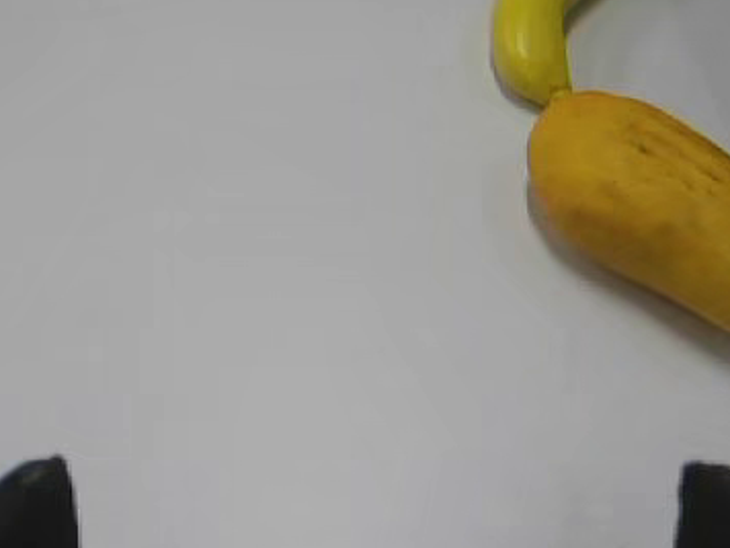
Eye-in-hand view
The spot at pixel [58, 183] farther than the spot at pixel [644, 214] by in metres? Roughly is fine.
Answer:
0.09 metres.
What is the distance between the spot at pixel [327, 179] and the mango at [665, 212], measured point to point in metres? Roughly is fine.
Answer:
0.15 metres.
Measure the spot at pixel [52, 99] to the spot at pixel [185, 341], straight line. I need it in metres. Roughly is fine.
Answer:
0.16 metres.
what is distance between the spot at pixel [644, 214] and the spot at pixel [58, 183]
I need it in metres. Roughly is fine.
Answer:
0.25 metres.
